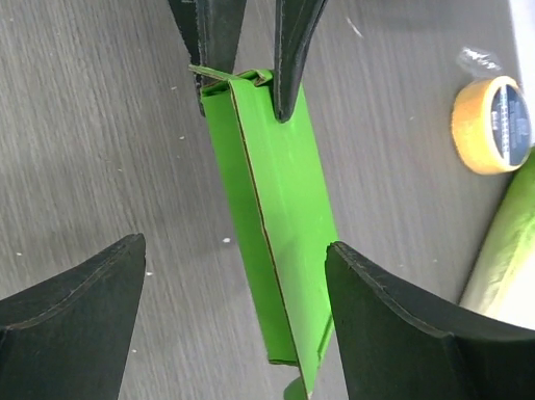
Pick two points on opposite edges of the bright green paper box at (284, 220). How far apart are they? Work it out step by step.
Physical size ≈ 12.9 cm
Edge pixels: (245, 73), (321, 360)
Size in pixels = √((321 − 245)² + (360 − 73)²) = 297 px
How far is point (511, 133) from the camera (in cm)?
45.6
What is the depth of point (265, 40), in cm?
32.5
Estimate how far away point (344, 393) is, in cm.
35.5
